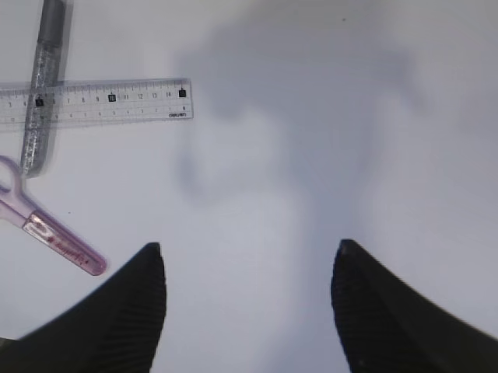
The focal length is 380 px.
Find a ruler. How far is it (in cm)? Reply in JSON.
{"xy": [83, 104], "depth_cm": 28.3}
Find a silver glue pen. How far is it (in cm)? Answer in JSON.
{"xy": [47, 56], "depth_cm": 27.3}
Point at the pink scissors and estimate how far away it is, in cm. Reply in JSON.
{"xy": [18, 210], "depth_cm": 29.7}
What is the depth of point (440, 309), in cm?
8.1
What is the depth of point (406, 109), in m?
0.277
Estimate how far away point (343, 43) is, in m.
0.273
